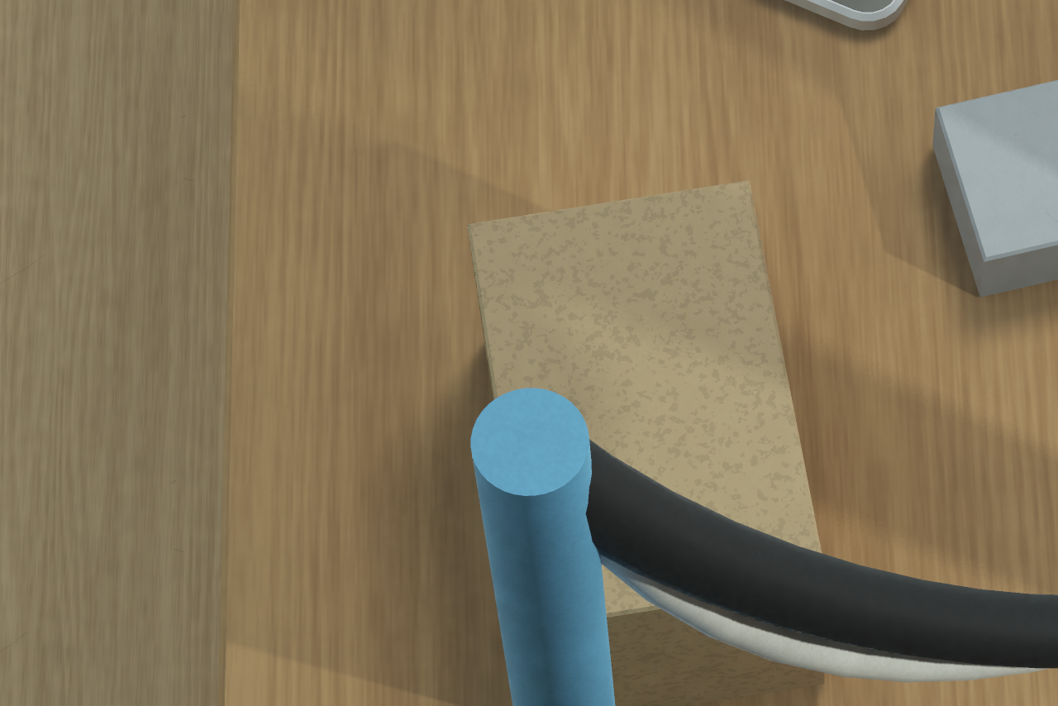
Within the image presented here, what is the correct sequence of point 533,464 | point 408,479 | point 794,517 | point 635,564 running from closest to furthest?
point 533,464, point 635,564, point 794,517, point 408,479

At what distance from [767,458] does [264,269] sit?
0.175 meters

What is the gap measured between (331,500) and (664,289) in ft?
0.379

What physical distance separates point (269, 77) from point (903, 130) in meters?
0.175

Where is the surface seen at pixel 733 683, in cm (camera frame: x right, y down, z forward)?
(5.2, 8.3, 101.2)

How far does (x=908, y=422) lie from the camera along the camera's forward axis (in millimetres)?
1053

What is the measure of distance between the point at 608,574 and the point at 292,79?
0.210 meters

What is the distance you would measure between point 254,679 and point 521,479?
47.8cm

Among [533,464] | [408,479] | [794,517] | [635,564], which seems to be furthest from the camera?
[408,479]

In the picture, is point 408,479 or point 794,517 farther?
point 408,479

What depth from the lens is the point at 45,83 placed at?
6.028 ft

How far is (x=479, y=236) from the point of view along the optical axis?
39.61 inches

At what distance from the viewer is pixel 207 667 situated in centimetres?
170.8

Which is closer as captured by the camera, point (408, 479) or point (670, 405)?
point (670, 405)

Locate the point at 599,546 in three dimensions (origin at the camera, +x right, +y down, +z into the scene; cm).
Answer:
(1.0, 2.9, 59.3)

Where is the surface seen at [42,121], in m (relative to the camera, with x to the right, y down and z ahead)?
(-0.221, -0.105, 1.829)

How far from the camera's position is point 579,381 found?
3.239 ft

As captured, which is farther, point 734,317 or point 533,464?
point 734,317

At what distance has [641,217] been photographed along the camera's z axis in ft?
3.300

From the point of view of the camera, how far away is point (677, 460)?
97.7cm

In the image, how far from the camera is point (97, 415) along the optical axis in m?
1.763

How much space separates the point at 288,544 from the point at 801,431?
0.137m

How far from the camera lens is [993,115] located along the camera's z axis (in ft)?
3.497
